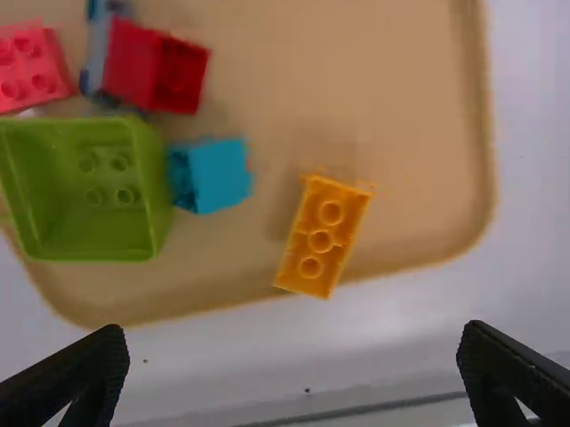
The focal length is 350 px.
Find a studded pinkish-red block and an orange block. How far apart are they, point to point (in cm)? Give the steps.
Studded pinkish-red block: at (32, 69), depth ≈ 16.3 cm
Orange block: at (323, 234), depth ≈ 17.8 cm
Difference in the image plane ≈ 16.0 cm
Depth difference = 17.8 - 16.3 = 1.5 cm
Distance = √(difference in the image plane² + depth difference²) = √(16.0² + 1.5²) = 16.1 cm
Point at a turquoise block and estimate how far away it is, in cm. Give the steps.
Pixel: (213, 175)
Edge pixels: (168, 181), (249, 171)
Apparent span = √((249 - 168)² + (181 - 171)²) = 82 px
Real span ≈ 4.0 cm
Depth = focal length · real span / apparent span = 350 · 4.0 / 82 = 17.1 cm
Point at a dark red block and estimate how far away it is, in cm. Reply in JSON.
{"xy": [154, 69], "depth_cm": 14.6}
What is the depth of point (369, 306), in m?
0.220
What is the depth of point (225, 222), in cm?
20.0
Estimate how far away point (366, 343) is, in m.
0.230
